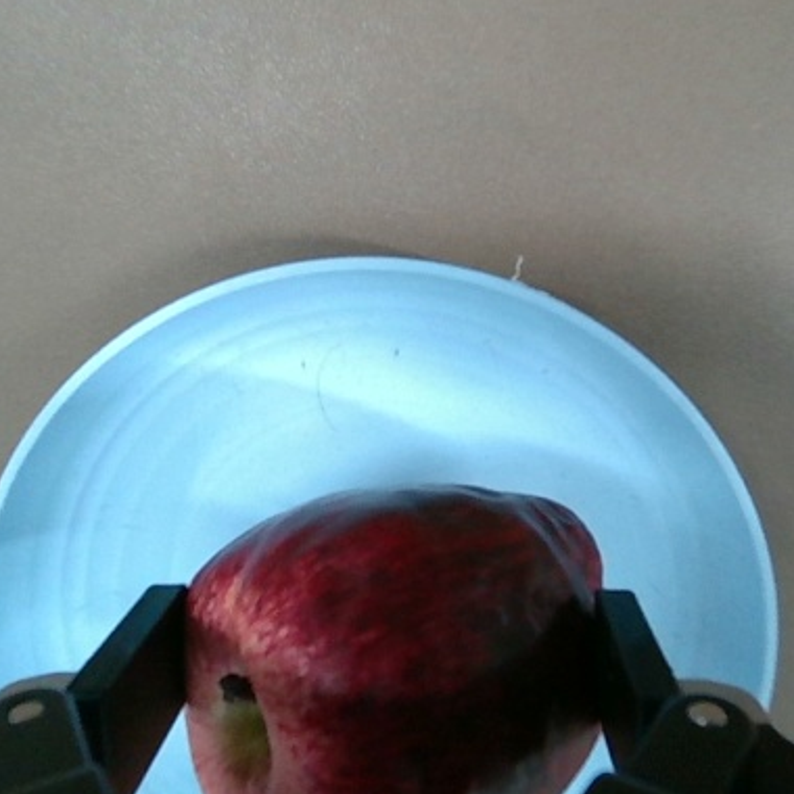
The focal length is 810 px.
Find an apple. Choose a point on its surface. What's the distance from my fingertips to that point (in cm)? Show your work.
Where the fingertips would meet: pixel (390, 645), depth ≈ 16.4 cm
Apple: pixel (385, 663), depth ≈ 12.3 cm
Forward = object depth − fingertip depth = 12.3 − 16.4 = -4.1 cm
Right of the fingertips ≈ 0.2 cm
Down from the fingertips ≈ -1.3 cm
Distance = √(forward² + right² + down²) = √((-4.1)² + 0.2² + (-1.3)²) = 4.3 cm
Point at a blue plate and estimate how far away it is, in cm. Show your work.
Pixel: (293, 383)
Edges: (3, 479), (741, 481)
Size in pixels = √((741 − 3)² + (481 − 479)²) = 738 px
Physical size ≈ 17.4 cm
Depth = focal length × physical size / size in pixels = 810 × 17.4 / 738 = 19.1 cm
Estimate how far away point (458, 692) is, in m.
0.123
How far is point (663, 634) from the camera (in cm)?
21.4
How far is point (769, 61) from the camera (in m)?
0.200
